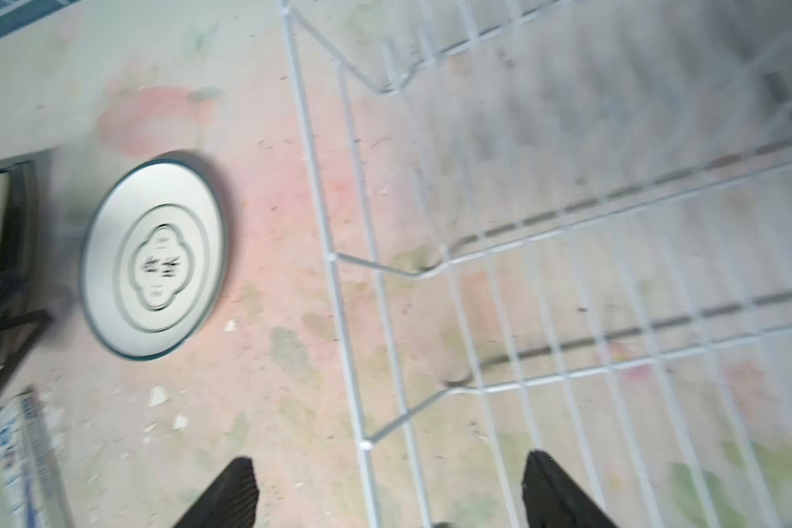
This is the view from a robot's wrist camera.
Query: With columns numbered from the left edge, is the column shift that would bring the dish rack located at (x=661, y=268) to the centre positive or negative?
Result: Negative.
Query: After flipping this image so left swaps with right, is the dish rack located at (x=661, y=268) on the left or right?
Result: Left.
